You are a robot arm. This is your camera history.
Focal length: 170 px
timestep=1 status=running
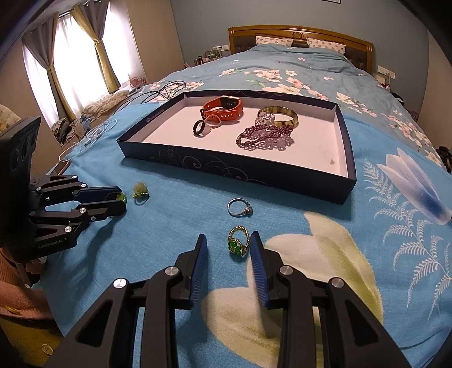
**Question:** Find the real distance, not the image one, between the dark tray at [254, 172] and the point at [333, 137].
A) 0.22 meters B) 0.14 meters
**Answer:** B) 0.14 meters

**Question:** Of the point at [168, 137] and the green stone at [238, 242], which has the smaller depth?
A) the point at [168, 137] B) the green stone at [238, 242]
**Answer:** B) the green stone at [238, 242]

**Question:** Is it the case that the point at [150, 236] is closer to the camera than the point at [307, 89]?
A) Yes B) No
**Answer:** A) Yes

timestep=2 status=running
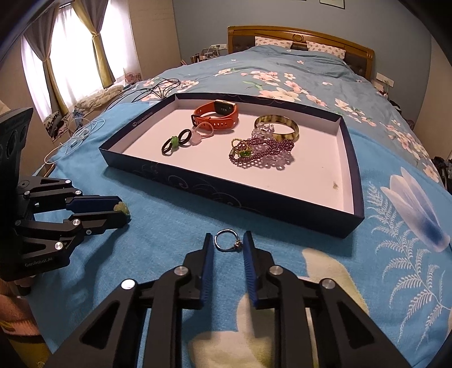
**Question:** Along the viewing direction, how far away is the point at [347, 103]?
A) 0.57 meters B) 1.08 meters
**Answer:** A) 0.57 meters

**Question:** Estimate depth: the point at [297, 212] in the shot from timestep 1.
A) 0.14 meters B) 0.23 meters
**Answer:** A) 0.14 meters

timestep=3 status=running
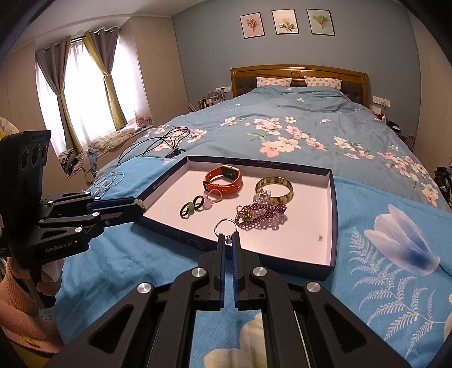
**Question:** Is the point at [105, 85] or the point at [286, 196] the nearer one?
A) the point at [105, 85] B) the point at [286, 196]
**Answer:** B) the point at [286, 196]

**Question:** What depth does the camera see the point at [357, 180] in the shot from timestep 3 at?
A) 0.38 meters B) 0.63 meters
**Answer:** A) 0.38 meters

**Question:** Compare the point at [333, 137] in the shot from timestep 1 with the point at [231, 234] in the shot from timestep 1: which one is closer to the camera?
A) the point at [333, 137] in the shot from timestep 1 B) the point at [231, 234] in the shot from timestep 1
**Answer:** B) the point at [231, 234] in the shot from timestep 1

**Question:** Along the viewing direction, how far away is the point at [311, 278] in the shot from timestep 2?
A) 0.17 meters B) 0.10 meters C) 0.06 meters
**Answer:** B) 0.10 meters

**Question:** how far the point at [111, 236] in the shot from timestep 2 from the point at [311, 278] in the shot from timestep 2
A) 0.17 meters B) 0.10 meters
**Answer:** A) 0.17 meters

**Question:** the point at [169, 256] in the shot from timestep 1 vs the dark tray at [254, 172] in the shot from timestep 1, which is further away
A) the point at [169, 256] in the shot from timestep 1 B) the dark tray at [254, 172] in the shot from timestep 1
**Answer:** B) the dark tray at [254, 172] in the shot from timestep 1

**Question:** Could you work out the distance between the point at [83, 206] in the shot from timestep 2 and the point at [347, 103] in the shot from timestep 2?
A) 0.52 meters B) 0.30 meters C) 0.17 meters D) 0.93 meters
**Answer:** D) 0.93 meters

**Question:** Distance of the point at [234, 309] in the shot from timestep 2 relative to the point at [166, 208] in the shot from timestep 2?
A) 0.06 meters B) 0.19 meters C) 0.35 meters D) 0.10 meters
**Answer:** D) 0.10 meters

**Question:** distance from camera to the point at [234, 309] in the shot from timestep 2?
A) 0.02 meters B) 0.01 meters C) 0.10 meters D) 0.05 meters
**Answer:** C) 0.10 meters

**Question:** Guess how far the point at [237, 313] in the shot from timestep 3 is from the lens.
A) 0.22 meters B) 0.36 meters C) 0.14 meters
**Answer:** C) 0.14 meters

